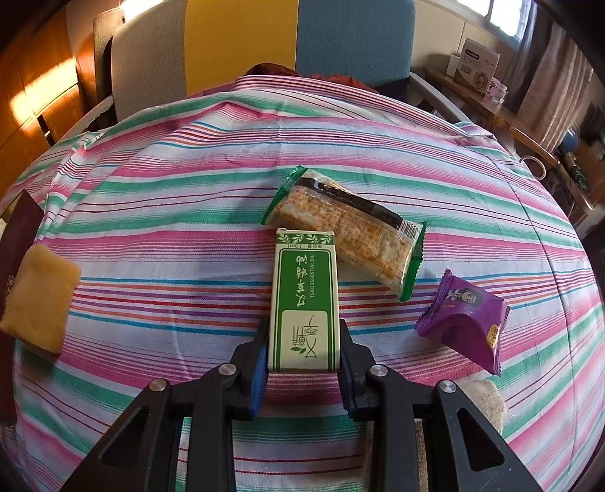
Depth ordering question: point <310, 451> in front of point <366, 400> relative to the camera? No.
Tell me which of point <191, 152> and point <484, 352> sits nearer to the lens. Point <484, 352>.
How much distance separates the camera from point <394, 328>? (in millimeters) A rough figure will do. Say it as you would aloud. One hundred twenty-five millimetres.
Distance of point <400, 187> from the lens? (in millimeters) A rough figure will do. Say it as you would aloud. One hundred eighty-three millimetres.
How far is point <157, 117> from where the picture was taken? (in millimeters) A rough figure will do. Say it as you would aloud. One hundred ninety-eight millimetres.
